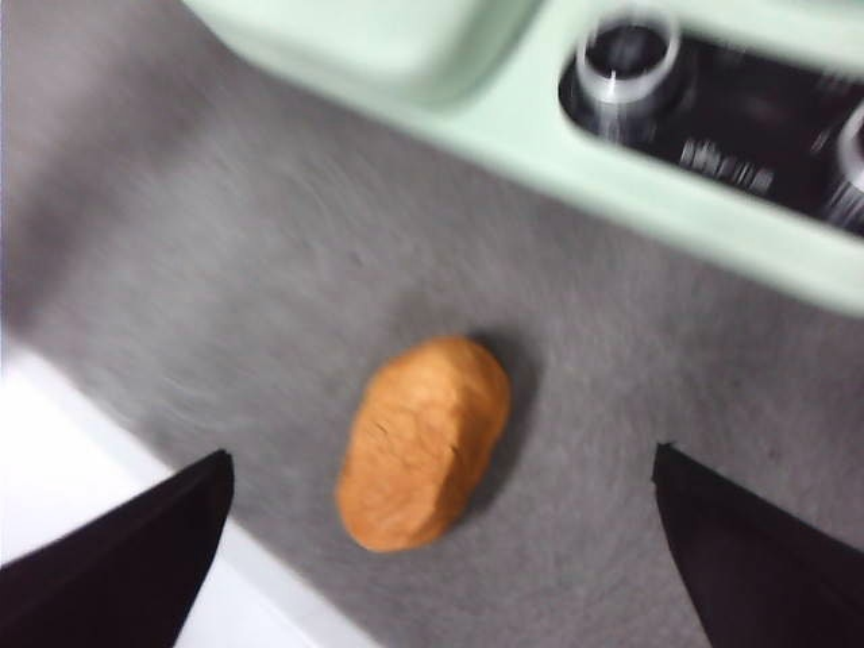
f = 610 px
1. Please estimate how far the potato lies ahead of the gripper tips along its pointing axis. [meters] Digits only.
0.098
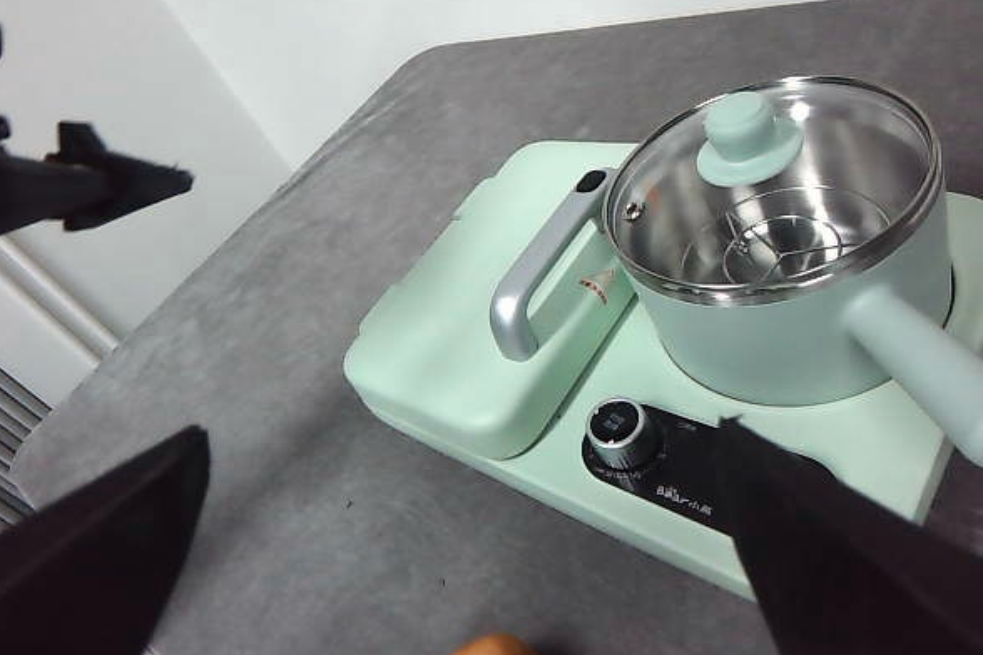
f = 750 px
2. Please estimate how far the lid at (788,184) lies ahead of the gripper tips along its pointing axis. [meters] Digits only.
0.248
